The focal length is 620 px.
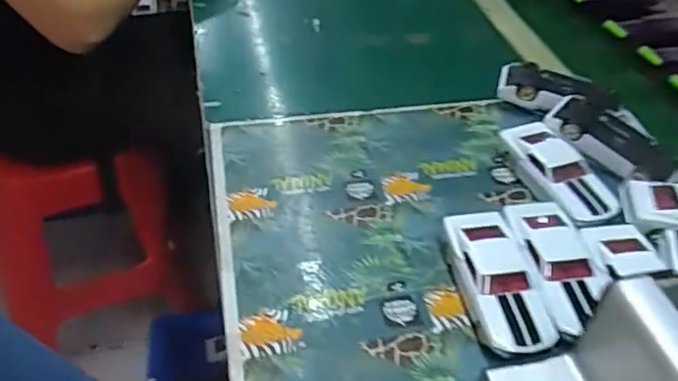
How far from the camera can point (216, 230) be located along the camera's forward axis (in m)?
0.540

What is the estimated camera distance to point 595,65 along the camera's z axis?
2.557 feet

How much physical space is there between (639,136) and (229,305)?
0.426m

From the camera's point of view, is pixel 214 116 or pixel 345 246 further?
pixel 214 116

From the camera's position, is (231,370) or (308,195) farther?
(308,195)

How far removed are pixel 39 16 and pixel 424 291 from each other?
24.02 inches

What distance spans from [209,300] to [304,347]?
751mm

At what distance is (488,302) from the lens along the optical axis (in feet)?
1.516

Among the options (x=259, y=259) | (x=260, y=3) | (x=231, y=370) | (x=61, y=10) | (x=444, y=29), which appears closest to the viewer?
(x=231, y=370)

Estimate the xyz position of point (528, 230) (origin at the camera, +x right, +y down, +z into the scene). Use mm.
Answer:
(154, 32, 505)

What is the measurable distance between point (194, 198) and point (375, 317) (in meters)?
0.625

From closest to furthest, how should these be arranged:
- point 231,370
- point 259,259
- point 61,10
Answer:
point 231,370 < point 259,259 < point 61,10

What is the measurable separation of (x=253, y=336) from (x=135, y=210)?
26.44 inches

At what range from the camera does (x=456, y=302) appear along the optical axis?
492mm

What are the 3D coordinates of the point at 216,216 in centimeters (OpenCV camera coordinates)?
(-10.9, 2.3, 55.5)

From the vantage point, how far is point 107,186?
103.1 cm

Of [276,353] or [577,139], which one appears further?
[577,139]

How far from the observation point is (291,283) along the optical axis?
1.635ft

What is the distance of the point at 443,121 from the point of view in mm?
672

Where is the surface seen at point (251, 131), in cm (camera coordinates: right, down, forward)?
(-9.3, -6.3, 66.0)

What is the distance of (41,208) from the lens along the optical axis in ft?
3.375

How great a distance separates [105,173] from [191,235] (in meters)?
0.180

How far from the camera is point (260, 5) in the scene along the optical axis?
112.8 centimetres
